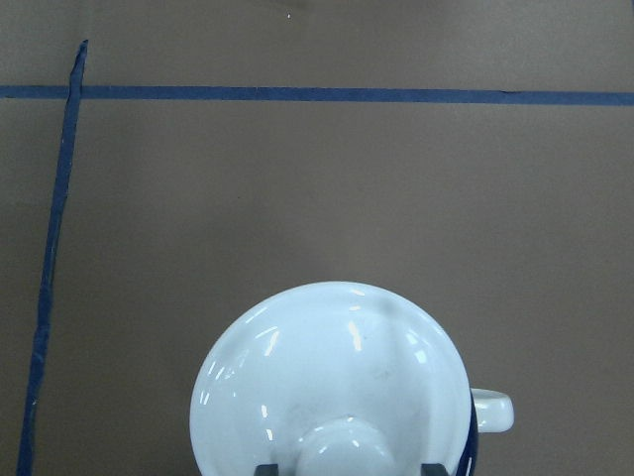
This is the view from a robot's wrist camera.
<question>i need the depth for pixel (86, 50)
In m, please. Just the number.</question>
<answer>0.328</answer>
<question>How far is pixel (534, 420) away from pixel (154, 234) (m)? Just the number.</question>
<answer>0.264</answer>
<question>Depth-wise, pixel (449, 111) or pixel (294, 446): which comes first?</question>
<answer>pixel (294, 446)</answer>
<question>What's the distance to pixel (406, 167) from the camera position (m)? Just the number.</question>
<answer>0.307</answer>
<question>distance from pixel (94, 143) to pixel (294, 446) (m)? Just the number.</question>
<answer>0.245</answer>
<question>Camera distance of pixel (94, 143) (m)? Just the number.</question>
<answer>0.315</answer>
